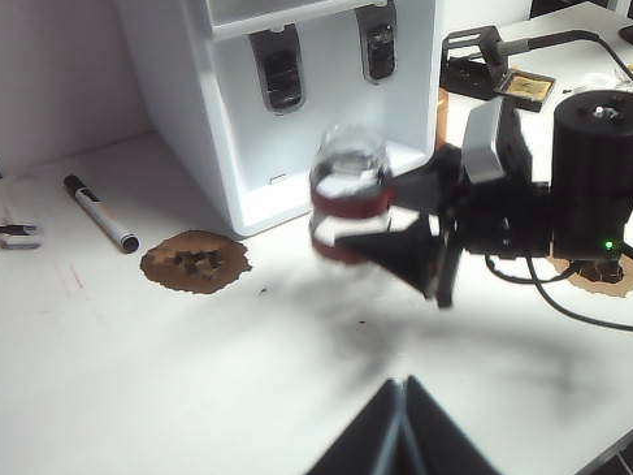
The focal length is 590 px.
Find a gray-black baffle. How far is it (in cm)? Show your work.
Location: (378, 46)
Edges: (360, 44), (394, 39)
Size in the image = sqrt((394 - 360)^2 + (44 - 39)^2) = 34 px
True size ≈ 3.3 cm
Distance from the camera = focal length * true size / size in the image = 590 * 3.3 / 34 = 57.3 cm
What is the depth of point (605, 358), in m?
0.492
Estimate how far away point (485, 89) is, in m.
0.811
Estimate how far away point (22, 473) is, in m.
0.428
